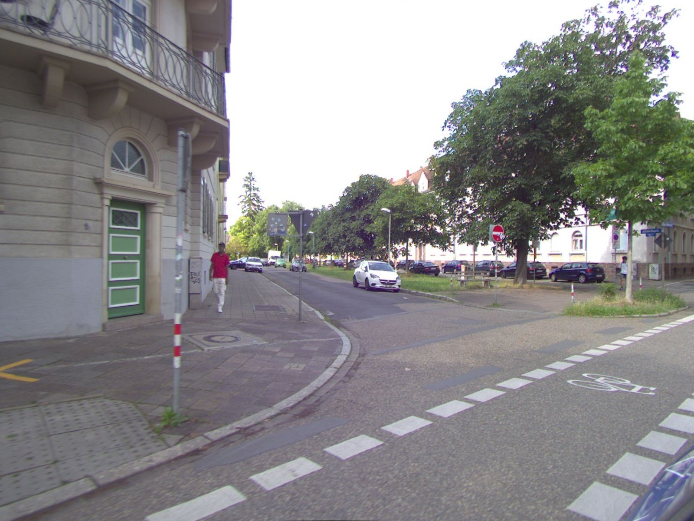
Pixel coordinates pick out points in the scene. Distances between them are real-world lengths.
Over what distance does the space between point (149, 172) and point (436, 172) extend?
61.4 feet

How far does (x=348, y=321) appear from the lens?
11.3 metres

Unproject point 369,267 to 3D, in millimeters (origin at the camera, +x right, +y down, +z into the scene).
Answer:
(1143, 327, 21780)

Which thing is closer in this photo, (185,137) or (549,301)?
(185,137)

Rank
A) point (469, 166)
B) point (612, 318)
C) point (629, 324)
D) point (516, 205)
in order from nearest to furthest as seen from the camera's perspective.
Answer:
point (629, 324) → point (612, 318) → point (516, 205) → point (469, 166)

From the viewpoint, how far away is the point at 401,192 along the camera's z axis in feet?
105

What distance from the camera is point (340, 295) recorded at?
17.5m

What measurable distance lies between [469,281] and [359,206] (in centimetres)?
1905

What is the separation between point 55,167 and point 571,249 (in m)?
37.1

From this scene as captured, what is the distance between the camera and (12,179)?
674 centimetres

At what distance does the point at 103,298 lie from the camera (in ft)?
25.9

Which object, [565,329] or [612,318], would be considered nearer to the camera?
[565,329]

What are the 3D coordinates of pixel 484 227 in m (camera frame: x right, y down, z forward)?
(7.01, -1.61, 22.19)

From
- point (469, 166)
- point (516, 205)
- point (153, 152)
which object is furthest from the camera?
point (469, 166)

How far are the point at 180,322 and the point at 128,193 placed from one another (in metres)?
2.73

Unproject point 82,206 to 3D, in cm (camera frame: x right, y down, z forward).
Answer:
(-471, -93, 751)

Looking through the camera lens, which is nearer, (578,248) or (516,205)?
(516,205)

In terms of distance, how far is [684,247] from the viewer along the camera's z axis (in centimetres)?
3516

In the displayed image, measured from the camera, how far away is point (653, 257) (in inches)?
1165

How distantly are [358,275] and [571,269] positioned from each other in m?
16.8

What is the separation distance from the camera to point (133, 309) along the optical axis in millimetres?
8861

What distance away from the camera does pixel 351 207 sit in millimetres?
41349

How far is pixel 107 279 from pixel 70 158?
7.61ft
